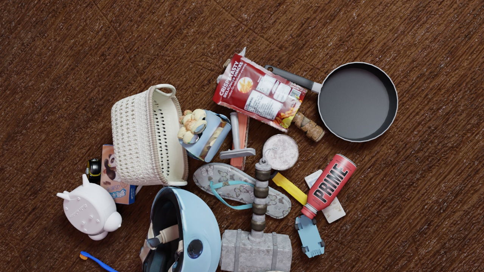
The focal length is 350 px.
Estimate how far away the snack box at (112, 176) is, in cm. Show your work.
Opposite edges: (102, 147), (133, 202)
Actual span across the view ≈ 16.9 cm
Apparent span = sqrt((133 - 102)^2 + (202 - 147)^2) = 63 px
Distance = focal length * actual span / apparent span = 350 * 16.9 / 63 = 93.9 cm
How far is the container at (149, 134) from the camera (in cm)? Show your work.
Opposite edges: (152, 85), (152, 185)
Actual span across the view ≈ 24.5 cm
Apparent span = 185 - 85 = 100 px
Distance = focal length * actual span / apparent span = 350 * 24.5 / 100 = 85.8 cm
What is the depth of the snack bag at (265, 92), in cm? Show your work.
Opposite edges: (218, 78), (294, 116)
Actual span across the view ≈ 21.0 cm
Apparent span = sqrt((294 - 218)^2 + (116 - 78)^2) = 85 px
Distance = focal length * actual span / apparent span = 350 * 21.0 / 85 = 86.5 cm
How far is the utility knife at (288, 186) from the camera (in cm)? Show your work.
Opposite edges: (271, 174), (306, 202)
Actual span across the view ≈ 11.9 cm
Apparent span = sqrt((306 - 271)^2 + (202 - 174)^2) = 45 px
Distance = focal length * actual span / apparent span = 350 * 11.9 / 45 = 92.6 cm
